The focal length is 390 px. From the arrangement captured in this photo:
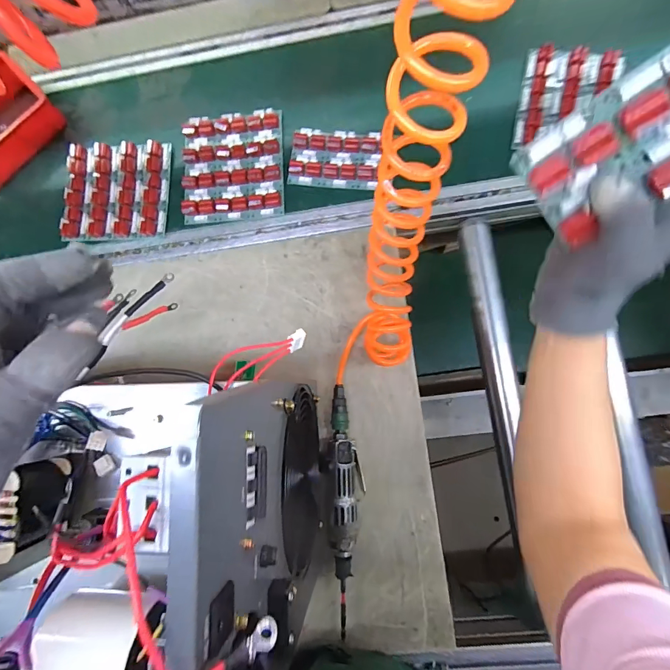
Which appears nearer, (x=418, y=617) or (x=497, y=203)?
(x=418, y=617)

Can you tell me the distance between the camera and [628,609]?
0.233 meters

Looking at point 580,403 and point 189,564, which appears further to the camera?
point 580,403

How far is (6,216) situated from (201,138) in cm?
39.4

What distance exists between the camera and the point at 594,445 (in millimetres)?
305

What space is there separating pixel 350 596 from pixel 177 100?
836 millimetres

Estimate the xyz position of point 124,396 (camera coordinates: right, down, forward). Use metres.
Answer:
(-0.200, 0.058, 0.371)

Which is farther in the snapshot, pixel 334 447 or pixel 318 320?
pixel 318 320

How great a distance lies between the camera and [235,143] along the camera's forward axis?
2.069 ft

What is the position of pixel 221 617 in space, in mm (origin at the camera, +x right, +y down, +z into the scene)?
(-61, 152, 210)

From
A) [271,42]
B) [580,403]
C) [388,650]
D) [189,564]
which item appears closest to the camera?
[189,564]

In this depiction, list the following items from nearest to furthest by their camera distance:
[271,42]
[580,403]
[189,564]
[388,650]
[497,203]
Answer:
[189,564]
[580,403]
[388,650]
[497,203]
[271,42]

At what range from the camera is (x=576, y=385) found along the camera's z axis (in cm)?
30.5

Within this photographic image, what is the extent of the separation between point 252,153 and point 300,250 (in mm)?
180

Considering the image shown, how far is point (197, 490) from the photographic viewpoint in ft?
0.639

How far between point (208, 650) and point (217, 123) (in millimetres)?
685

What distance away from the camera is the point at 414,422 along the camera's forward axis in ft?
1.842

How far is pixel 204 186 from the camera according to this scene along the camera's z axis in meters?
0.633

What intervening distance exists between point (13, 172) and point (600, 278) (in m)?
0.878

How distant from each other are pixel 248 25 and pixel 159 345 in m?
0.580

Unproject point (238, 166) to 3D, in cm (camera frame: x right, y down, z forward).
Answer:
(-15.7, -27.3, 63.2)

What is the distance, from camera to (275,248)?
61.1 centimetres

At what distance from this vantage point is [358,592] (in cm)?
53.3
